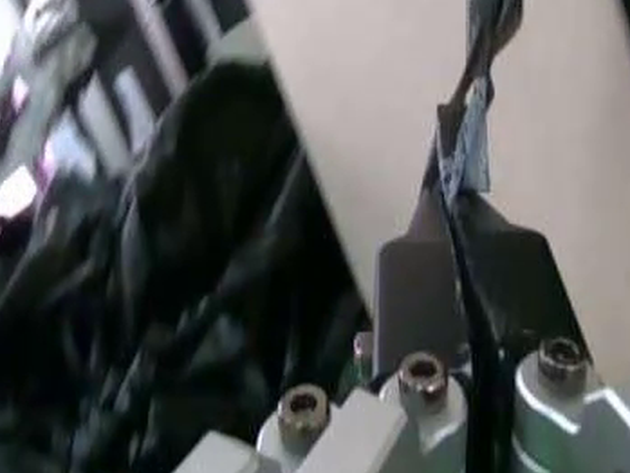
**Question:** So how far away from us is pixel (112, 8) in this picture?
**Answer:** ~1203 mm

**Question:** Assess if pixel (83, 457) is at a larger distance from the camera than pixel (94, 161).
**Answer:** nope

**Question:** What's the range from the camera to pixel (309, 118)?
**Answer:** ~742 mm

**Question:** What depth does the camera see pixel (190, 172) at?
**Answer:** ~769 mm

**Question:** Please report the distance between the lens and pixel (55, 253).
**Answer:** ~872 mm

